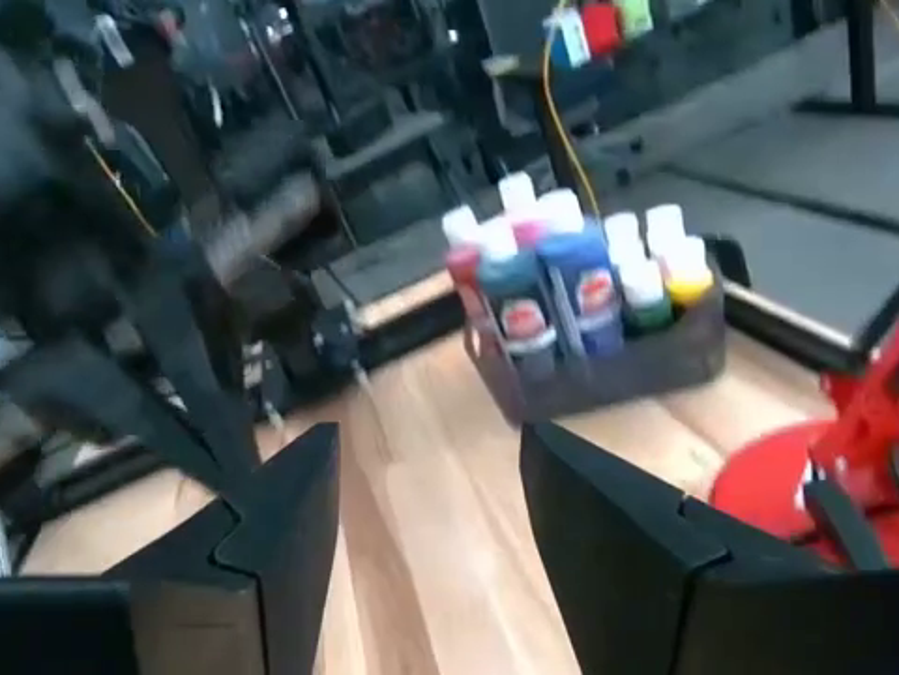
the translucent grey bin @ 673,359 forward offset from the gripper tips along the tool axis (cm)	32
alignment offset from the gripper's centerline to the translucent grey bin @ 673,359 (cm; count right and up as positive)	+21, -12
